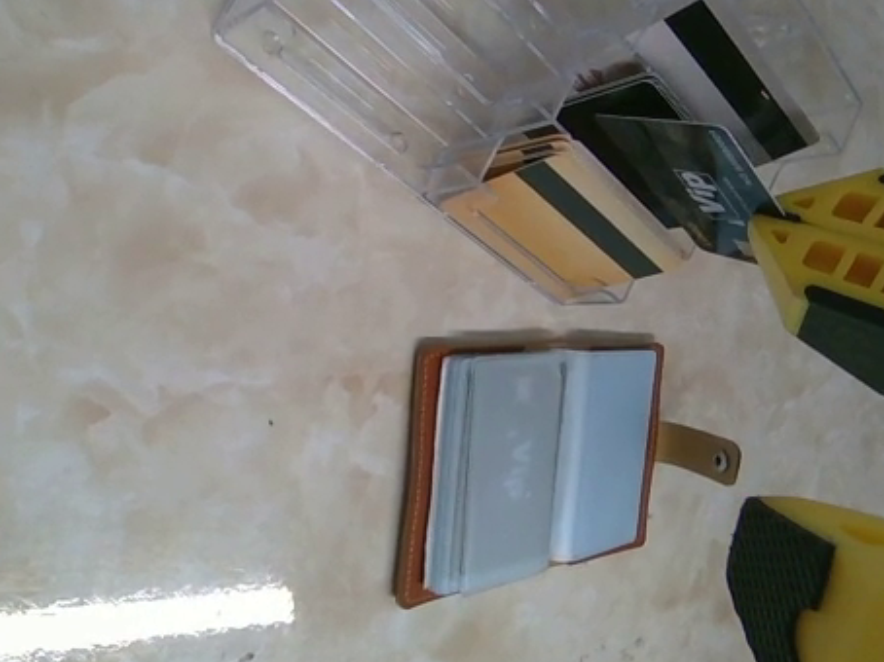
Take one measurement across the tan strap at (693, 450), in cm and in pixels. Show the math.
Real span ≈ 4.0 cm
Opposite edges: (658, 438), (739, 466)
Span in the image = √((739 − 658)² + (466 − 438)²) = 86 px
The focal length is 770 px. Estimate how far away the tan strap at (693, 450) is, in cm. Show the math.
Depth = focal length × real span / span in the image = 770 × 4.0 / 86 = 35.8 cm
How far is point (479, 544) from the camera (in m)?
0.31
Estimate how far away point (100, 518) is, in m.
0.23
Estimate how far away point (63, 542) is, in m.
0.23
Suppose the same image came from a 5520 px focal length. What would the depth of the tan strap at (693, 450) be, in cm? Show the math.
Depth = focal length × real span / span in the image = 5520 × 4.0 / 86 = 256.7 cm
